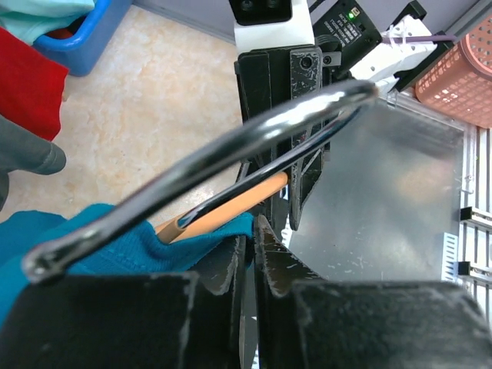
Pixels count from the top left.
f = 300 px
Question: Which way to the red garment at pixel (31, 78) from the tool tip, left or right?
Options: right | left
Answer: left

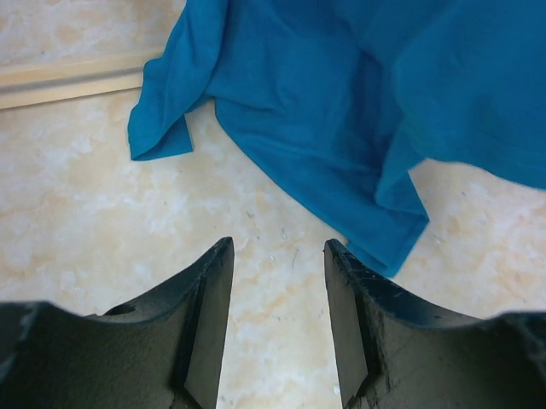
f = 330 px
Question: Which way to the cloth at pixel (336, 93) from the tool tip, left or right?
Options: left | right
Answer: right

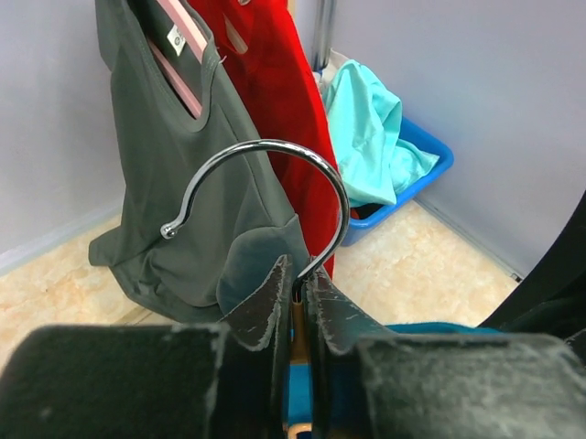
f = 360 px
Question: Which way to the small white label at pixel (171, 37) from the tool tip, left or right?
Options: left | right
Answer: left

